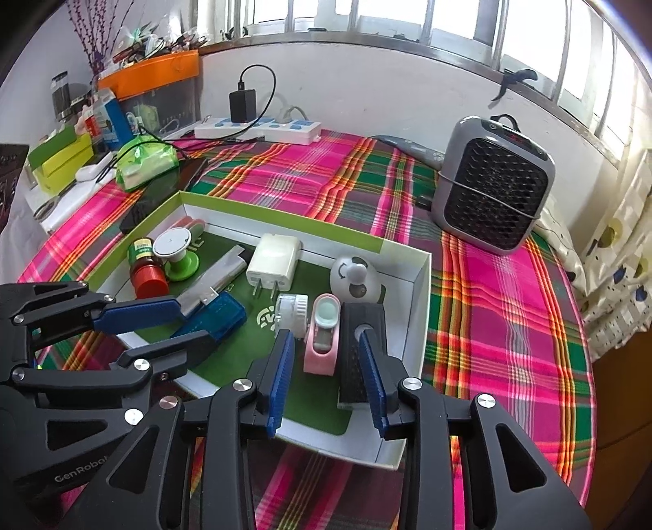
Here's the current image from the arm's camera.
Input: What's the z-distance of the silver lighter @ (219, 273) from the camera? I need it in inches. A rough figure will do.
Output: Around 7 in.
Input: need distance the red-capped bottle @ (144, 265) to the blue translucent USB case @ (219, 312)
I need it in inches. A rough figure will do.
Output: I get 3 in.
Input: The red-capped bottle @ (144, 265) — depth? I need it in inches. A rough figure will do.
Output: 6 in.
Input: Estimate the camera's range to the white power strip @ (256, 126). I need it in inches. A rough figure will do.
Output: It's 15 in away.
Input: farther from camera: the blue translucent USB case @ (219, 312) or the grey fan heater @ (493, 192)?
Output: The grey fan heater lies farther out.
Input: distance the silver lighter @ (219, 273) and the spot at (177, 119)
I need it in inches. A rough figure will do.
Output: I'd say 22 in.
Input: Tell which is farther away: the white charger @ (274, 257) or the spot at (324, 126).
Output: The spot at (324, 126) is further.
Input: Calculate the distance from the white charger @ (274, 257) to the grey fan heater @ (493, 192). I need it in inches. A rough figure will do.
Output: About 8 in apart.
